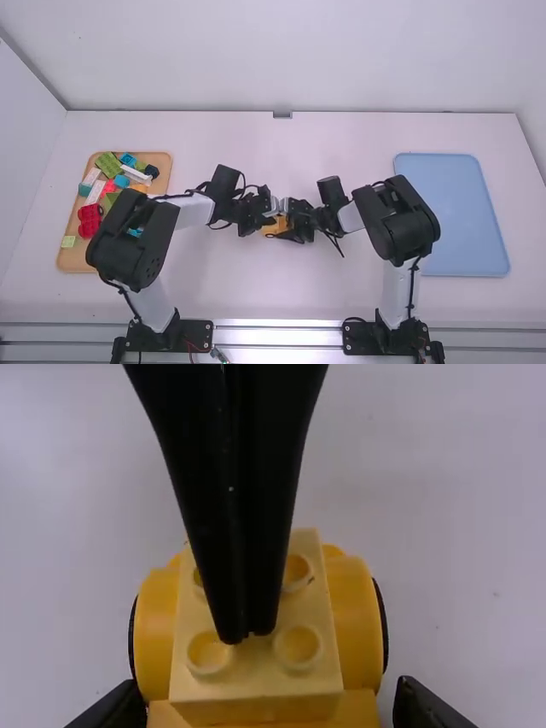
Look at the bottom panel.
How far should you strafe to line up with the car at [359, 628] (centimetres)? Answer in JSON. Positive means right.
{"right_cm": 1.9}
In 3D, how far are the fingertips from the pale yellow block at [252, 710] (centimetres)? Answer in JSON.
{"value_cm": 2.3}
